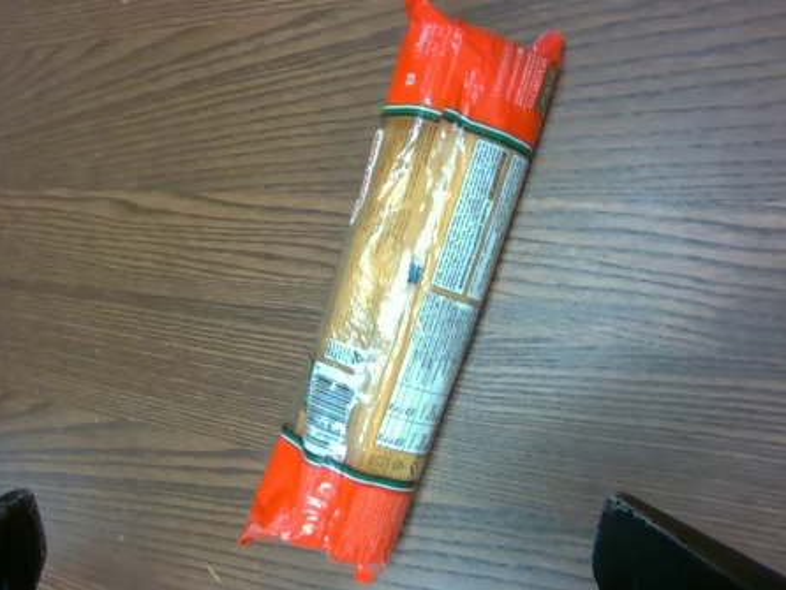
Whats the length of the white barcode label seen at (330, 398)
Answer: 4.3 centimetres.
Is the breadth of the white barcode label seen at (330, 398) smaller than 4.5 centimetres? Write 1 for yes and 0 for no.
Answer: 1
How far is the white barcode label seen at (330, 398) from where the picture was taken?
Answer: 29.1 centimetres.
